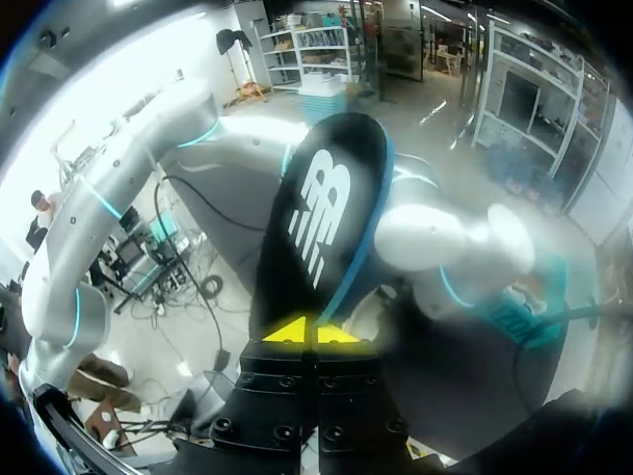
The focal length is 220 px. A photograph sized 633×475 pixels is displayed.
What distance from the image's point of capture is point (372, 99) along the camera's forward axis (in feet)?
9.832

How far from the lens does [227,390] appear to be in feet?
2.980

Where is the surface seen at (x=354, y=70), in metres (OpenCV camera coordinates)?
(0.624, -2.693, 2.746)

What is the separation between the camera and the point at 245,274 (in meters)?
0.705

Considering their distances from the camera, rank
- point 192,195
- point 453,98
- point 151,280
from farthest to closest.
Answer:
point 453,98, point 151,280, point 192,195

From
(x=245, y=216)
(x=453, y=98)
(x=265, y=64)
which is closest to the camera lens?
(x=245, y=216)

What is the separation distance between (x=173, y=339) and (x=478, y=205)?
2.917 meters

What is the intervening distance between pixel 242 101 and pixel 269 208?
15.611 ft

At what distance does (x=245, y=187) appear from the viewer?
3.191ft

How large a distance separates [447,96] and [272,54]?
3926mm

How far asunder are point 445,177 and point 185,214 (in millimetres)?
2791

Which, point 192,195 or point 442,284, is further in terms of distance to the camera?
point 192,195

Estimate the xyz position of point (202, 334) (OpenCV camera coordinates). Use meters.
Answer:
(-0.834, 0.706, 1.339)

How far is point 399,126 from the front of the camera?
2593mm

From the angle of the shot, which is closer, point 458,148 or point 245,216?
point 245,216

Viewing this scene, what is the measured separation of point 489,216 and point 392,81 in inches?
211.65

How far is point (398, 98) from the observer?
3.235m

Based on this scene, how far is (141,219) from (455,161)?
11.530 feet

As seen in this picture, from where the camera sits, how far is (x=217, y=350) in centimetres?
125.7

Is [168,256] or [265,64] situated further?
[265,64]

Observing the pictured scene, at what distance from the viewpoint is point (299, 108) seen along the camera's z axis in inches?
129.63

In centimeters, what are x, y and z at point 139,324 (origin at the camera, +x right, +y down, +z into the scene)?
(-161.9, 80.0, 140.9)

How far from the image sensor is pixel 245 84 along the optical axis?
385.6 cm
